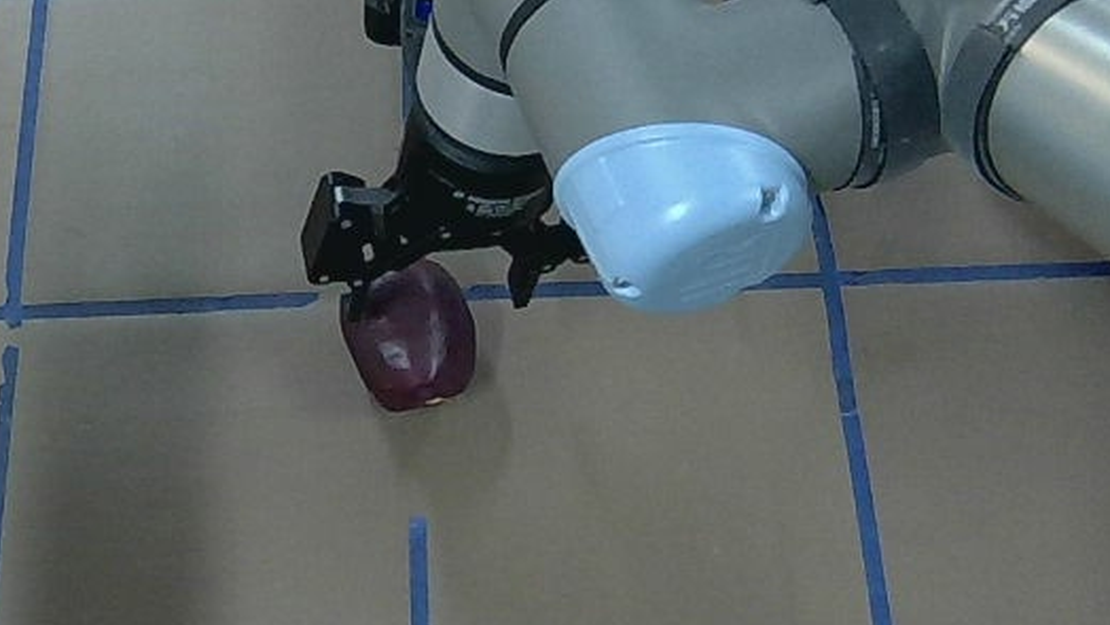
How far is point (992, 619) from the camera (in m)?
0.789
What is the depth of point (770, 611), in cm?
79.8
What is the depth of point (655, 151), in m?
0.479
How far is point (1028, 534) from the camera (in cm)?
80.5
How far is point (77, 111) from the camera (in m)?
0.951
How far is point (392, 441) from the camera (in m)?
0.846
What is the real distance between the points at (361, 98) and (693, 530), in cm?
34.1
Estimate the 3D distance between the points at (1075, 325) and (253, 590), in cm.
49.6
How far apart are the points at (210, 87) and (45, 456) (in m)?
0.261
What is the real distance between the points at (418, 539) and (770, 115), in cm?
40.0
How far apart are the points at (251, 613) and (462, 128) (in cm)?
32.2
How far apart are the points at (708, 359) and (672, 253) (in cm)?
39.1
